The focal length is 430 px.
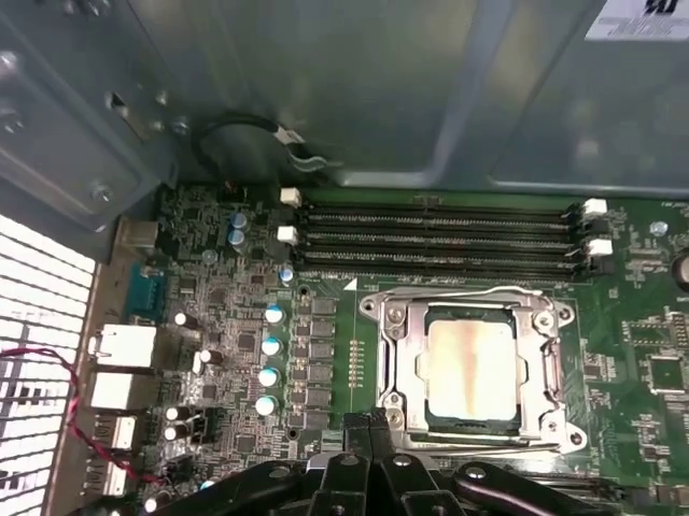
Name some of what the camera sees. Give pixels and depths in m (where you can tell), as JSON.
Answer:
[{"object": "cpu cover", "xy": [398, 360], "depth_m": 0.195}, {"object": "socket", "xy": [459, 292], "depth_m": 0.206}, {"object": "red wire", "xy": [72, 401]}]

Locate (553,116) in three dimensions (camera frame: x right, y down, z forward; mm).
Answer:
(82, -57, 164)

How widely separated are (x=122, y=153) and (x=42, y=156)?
0.027 m

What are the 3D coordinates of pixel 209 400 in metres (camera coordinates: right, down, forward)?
(-0.062, 0.064, 0.198)

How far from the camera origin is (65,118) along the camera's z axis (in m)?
0.126

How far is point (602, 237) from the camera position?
0.650ft

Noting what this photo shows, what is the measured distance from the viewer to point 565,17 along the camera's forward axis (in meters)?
0.121

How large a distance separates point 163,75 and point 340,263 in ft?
0.364

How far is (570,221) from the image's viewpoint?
0.694ft

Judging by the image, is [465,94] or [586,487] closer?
[465,94]

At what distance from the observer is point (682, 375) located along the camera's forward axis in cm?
19.5

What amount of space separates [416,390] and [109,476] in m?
0.134

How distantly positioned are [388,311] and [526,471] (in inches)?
3.60

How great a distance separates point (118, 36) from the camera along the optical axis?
0.132m

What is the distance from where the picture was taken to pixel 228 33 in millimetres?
135

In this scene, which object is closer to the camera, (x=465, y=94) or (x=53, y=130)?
(x=53, y=130)

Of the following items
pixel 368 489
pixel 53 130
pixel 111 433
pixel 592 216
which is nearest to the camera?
pixel 368 489

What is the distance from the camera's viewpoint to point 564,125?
169 millimetres
